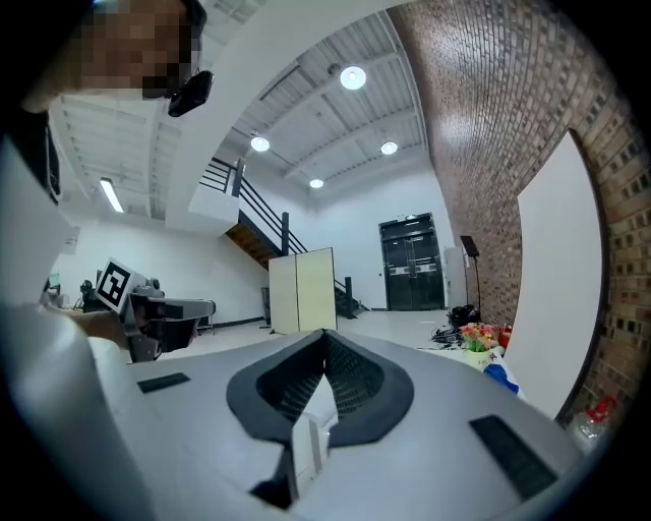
Operator: How far does the spot at column 464, row 221 sit from the spot at column 376, row 207 in feet? Just the number.
Robot: 11.3
Operator: Please report the distance between the lens and the spot at column 253, row 155. [feet] Just the number.
Robot: 16.4
Operator: the depth at the spot at column 376, row 207 in feet? Just the number.
Robot: 19.0
Operator: Who's farther from the camera here, the spot at column 422, row 186 or the spot at column 209, row 230?
Robot: spot at column 422, row 186
Operator: Of the spot at column 464, row 221 and the spot at column 380, row 229, which lies nearer to the camera?
Robot: spot at column 464, row 221
